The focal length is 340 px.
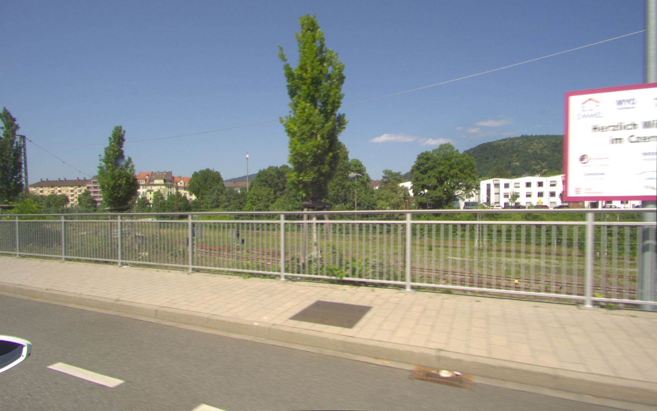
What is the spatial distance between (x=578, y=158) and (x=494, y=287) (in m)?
34.8

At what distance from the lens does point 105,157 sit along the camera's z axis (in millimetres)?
10476

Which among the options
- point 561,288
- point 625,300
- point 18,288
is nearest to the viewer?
point 18,288

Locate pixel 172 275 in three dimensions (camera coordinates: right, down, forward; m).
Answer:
(-3.35, 1.30, 7.18)

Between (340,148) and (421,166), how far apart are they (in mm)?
75453

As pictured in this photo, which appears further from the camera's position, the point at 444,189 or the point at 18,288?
the point at 444,189

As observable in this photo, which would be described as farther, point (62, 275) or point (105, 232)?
point (105, 232)

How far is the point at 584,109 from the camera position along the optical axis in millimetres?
4720

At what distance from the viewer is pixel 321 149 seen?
23.6ft

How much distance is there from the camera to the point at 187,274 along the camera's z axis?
24.1 ft

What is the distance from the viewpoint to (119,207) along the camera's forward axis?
1065cm

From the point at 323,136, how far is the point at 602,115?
4.73 metres

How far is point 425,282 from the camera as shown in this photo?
1485 inches

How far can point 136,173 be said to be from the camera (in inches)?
428

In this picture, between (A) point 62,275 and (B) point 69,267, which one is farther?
(B) point 69,267

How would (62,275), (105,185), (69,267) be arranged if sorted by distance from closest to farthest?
(62,275) → (69,267) → (105,185)

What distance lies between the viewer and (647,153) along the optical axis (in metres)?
4.48

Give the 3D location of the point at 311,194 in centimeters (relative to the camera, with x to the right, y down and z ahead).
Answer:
(-41, -39, 783)

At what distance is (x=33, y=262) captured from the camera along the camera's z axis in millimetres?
9317

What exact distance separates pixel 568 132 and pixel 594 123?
331 mm

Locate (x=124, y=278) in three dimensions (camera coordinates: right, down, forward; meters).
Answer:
(-4.25, 1.33, 6.99)

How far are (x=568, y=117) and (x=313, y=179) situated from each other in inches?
181

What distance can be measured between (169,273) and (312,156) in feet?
13.3
